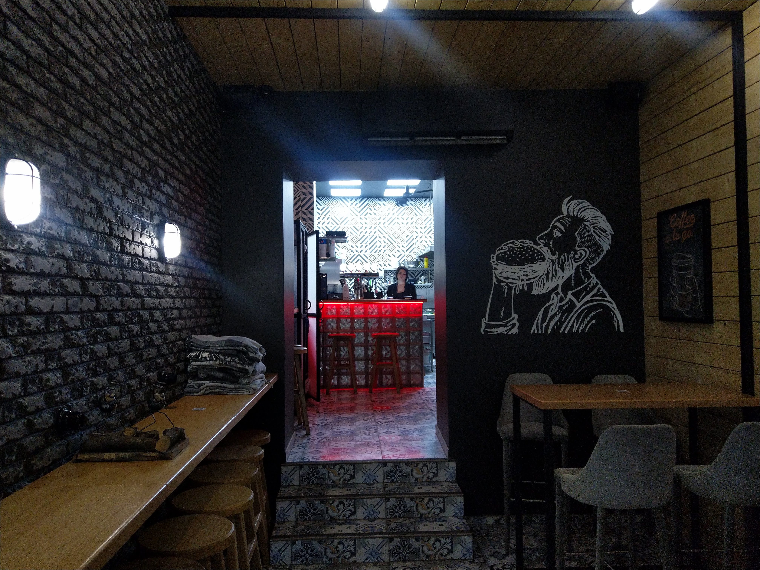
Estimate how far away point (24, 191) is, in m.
1.431
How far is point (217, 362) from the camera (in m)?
3.126
